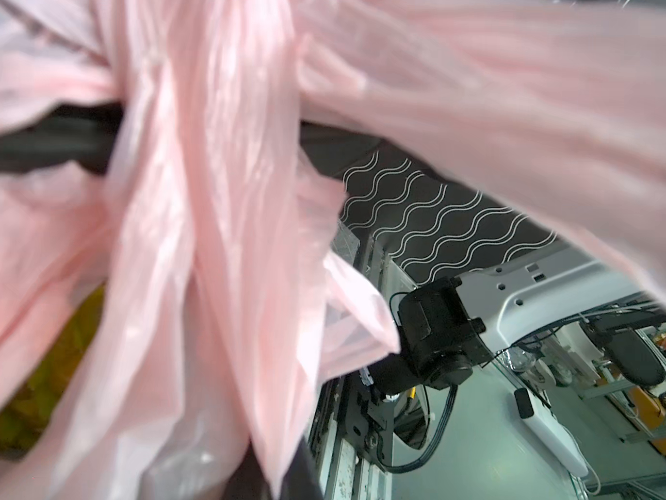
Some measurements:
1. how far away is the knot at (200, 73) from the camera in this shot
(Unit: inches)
The depth is 2.0 inches.
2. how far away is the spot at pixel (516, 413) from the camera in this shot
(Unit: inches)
The depth is 27.9 inches.
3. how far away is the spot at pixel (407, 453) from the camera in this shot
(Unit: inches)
The depth is 15.9 inches.
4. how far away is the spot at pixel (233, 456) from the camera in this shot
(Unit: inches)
The depth is 2.7 inches.
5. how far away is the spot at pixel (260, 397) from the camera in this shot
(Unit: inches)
The depth is 2.8 inches.
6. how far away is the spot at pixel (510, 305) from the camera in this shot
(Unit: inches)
The depth is 12.7 inches.
